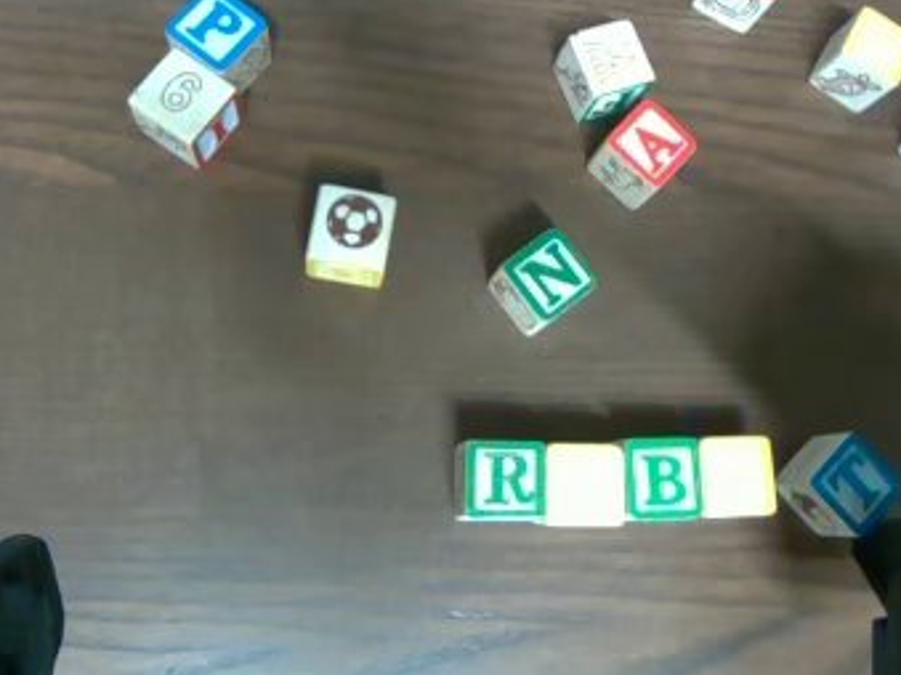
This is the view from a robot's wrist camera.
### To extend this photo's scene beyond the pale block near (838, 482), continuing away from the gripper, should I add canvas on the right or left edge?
right

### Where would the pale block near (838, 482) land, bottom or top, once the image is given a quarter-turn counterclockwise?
top

